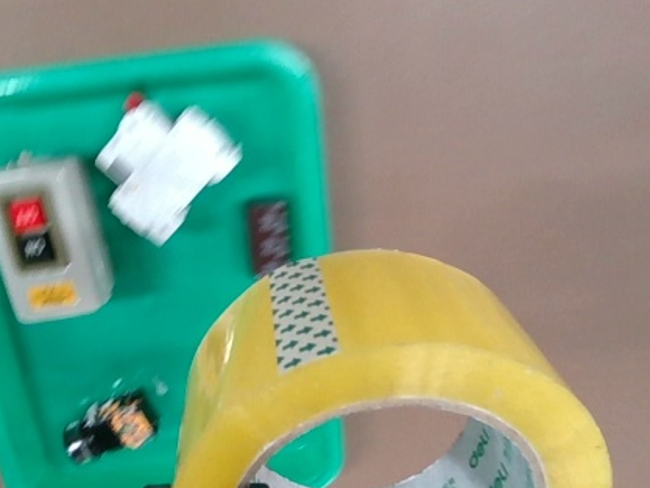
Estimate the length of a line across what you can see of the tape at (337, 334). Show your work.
True span ~ 9.6 cm
Opposite edges: (181, 433), (601, 440)
Span in the image = sqrt((601 - 181)**2 + (440 - 433)**2) = 420 px
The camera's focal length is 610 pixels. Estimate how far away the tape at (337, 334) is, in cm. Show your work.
Depth = focal length * true span / span in the image = 610 * 9.6 / 420 = 13.9 cm
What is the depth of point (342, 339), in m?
0.128
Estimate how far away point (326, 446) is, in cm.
45.8
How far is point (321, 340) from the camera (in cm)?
12.9
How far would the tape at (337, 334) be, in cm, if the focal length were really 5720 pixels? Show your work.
Depth = focal length * true span / span in the image = 5720 * 9.6 / 420 = 130.7 cm
